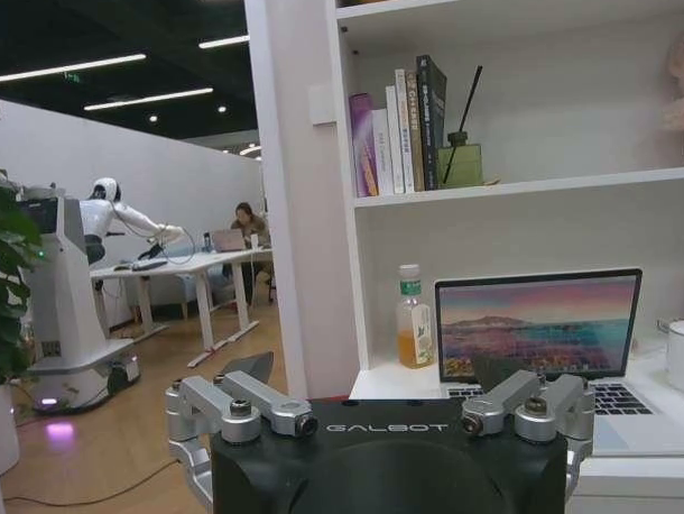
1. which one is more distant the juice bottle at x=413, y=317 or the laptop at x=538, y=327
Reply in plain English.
Ranking the juice bottle at x=413, y=317 and the laptop at x=538, y=327 by depth, the farther comes out as the juice bottle.
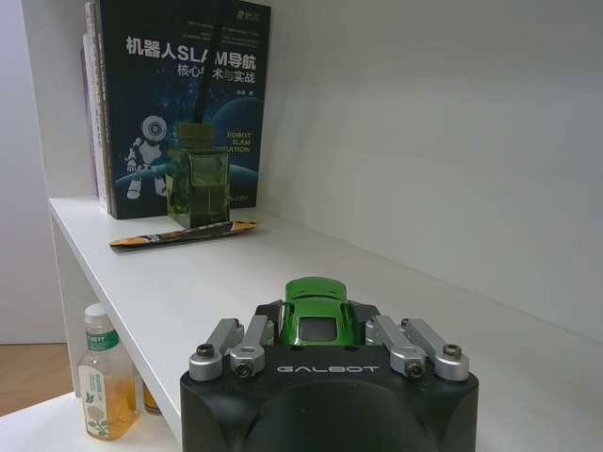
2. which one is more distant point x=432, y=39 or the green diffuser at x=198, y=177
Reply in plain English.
Ranking point x=432, y=39 and the green diffuser at x=198, y=177 by depth, the farther comes out as the green diffuser at x=198, y=177.
